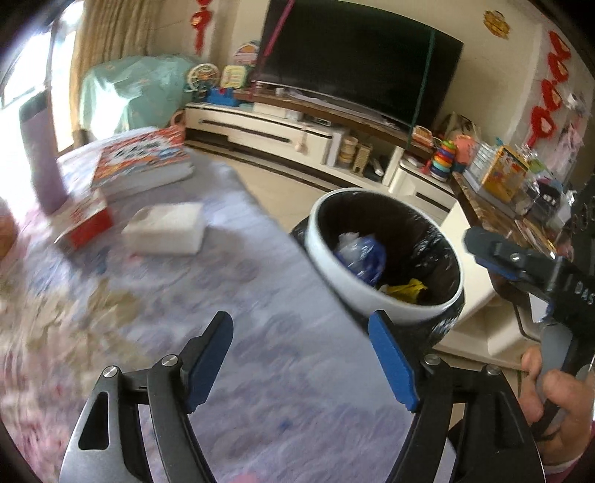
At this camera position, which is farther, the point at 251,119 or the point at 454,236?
the point at 251,119

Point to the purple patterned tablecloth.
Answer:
(231,297)

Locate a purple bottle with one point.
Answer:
[43,156]

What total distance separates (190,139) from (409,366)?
1.903 meters

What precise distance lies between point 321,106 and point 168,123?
1.093 meters

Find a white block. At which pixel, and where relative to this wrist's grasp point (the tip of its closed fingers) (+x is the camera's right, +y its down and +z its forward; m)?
(166, 229), offset (-0.113, -0.057, 0.038)

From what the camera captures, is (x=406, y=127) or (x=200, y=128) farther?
(x=200, y=128)

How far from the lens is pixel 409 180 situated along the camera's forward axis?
1.124 metres

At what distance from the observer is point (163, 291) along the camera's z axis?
0.516 feet

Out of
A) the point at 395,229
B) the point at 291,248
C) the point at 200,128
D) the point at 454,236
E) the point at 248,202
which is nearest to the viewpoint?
the point at 291,248

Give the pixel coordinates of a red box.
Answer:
(86,223)

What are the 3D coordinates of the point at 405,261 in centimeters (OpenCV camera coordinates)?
(15.5, 1.0, 31.6)

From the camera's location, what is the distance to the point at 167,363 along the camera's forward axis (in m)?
0.066

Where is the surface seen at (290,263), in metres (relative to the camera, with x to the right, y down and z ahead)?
(-0.008, 0.008, 0.198)

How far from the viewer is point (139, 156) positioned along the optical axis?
0.818 ft

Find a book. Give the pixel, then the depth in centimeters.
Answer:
(143, 164), 24.1 centimeters

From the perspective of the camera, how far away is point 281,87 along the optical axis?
1220 mm

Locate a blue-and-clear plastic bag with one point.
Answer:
[359,255]

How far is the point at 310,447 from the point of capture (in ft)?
0.349

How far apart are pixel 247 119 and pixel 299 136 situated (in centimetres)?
37.1

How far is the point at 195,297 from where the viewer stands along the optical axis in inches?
6.35

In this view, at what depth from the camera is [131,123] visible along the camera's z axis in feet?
3.278

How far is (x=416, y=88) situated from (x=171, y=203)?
1.350 meters
